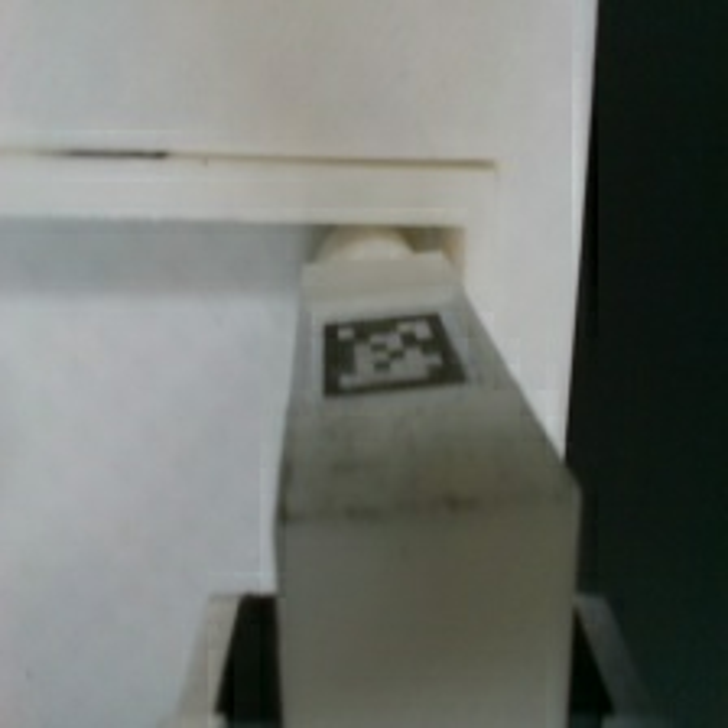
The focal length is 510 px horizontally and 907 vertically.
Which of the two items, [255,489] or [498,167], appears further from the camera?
[255,489]

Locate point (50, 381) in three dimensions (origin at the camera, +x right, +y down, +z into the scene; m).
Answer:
(-0.081, 0.003, 0.131)

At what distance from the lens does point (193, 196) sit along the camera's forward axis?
0.339ft

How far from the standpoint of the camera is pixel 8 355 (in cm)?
12.9

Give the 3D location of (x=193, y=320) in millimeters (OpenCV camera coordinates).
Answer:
(-45, -6, 132)

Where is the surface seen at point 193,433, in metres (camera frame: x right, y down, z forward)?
(-0.047, 0.011, 0.138)

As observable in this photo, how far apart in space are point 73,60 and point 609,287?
0.446 ft

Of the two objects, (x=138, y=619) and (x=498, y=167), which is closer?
(x=498, y=167)

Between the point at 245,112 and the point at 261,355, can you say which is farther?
the point at 261,355

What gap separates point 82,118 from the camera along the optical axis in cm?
9.8

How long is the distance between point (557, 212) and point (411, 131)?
0.035m

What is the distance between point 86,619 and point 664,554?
6.93 inches

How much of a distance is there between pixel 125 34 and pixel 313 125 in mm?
36

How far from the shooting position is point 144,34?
0.097 meters

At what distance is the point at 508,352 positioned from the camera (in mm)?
118

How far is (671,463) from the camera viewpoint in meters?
0.161

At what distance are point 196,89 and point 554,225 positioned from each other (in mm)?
77

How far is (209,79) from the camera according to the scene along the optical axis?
3.93 inches

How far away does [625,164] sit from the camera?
0.142m

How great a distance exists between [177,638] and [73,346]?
5.4cm

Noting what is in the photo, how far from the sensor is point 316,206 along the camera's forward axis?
0.107m
